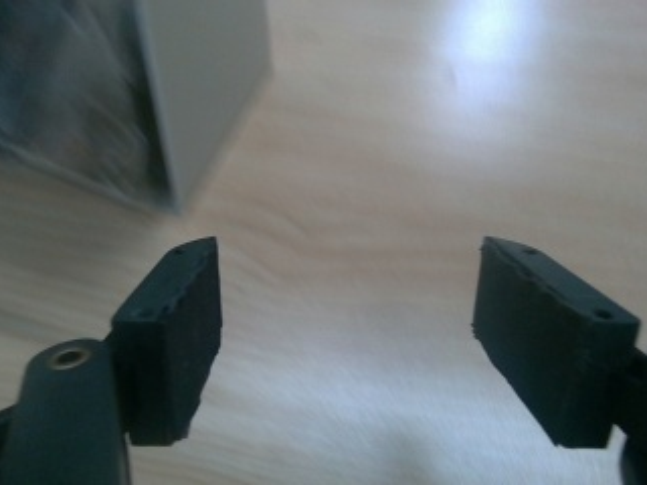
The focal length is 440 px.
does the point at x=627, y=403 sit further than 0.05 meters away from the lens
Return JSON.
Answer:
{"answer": true}
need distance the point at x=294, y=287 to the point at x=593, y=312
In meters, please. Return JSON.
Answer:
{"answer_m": 0.121}
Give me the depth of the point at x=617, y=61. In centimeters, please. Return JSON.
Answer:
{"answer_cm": 27.0}
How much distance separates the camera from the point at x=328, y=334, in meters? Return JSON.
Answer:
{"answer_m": 0.166}
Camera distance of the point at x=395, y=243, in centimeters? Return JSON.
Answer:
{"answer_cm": 19.0}
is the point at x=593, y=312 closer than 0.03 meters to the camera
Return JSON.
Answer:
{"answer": false}
